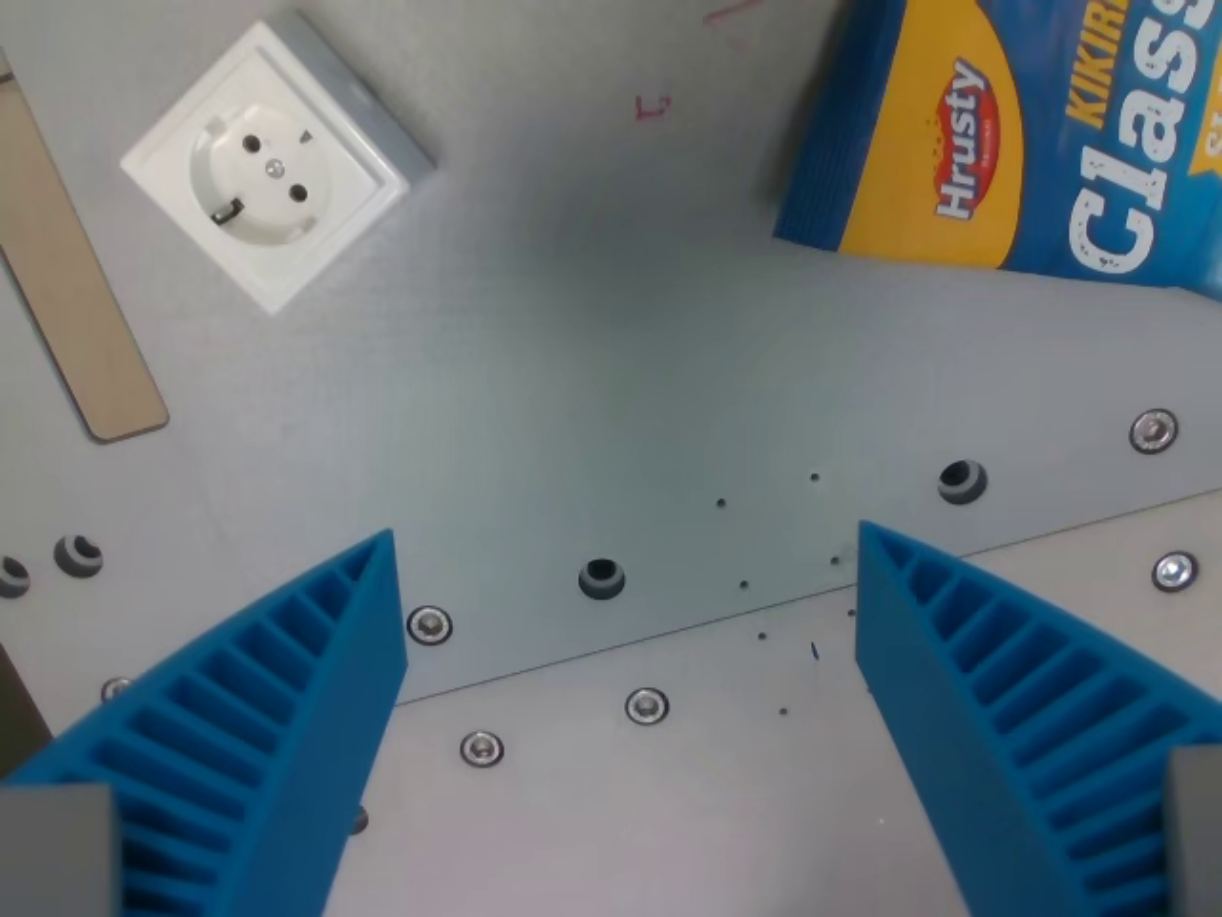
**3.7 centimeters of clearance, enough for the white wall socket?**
no

